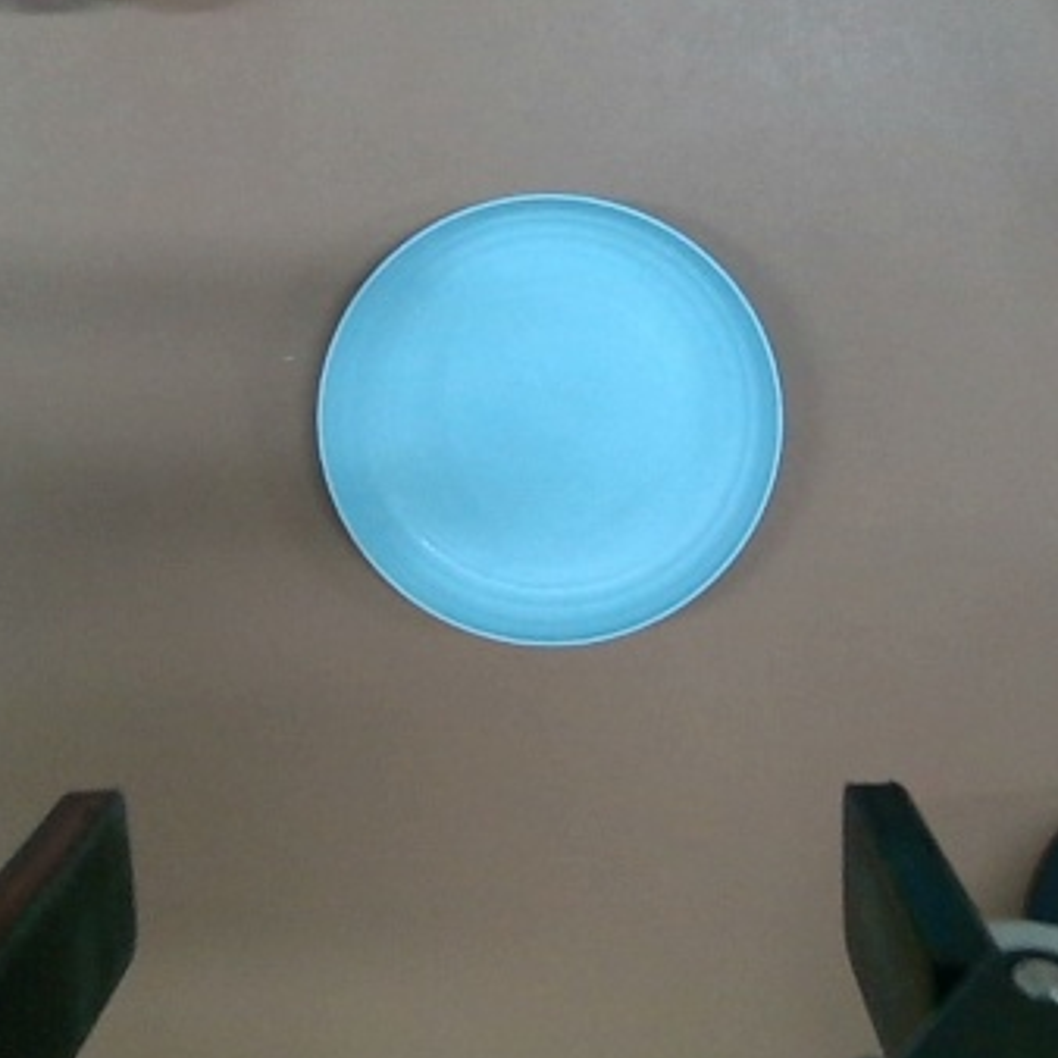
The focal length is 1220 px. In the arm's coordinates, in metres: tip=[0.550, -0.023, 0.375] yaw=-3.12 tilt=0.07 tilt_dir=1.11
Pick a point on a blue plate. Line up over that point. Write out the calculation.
Blue plate: pixel (552, 421)
Going straight down, the gripper lands at: (563, 350)
Gap right in the picture ≈ -0.006 m
Gap up in the picture ≈ -0.032 m
Picture right, in the arm's axes = (cos(yaw), sin(yaw)) = (cos(-3.12), sin(-3.12)) = (-1.000, -0.022)
Picture up, in the arm's axes = (-sin(yaw), cos(yaw)) = (0.022, -1.000)
Move = gap right × picture right + gap up × picture up = -0.006 × (-1.000, -0.022) + (-0.032) × (0.022, -1.000) = (0.005, 0.032) m
Goal = tip + move = (0.550, -0.023) + (0.005, 0.032) = (0.555, 0.009) m
Length of the move = √(0.005² + 0.032²) = 0.032 m
Lined up before the move (within 0.02 m)? 0.032 ≥ 0.02, so no
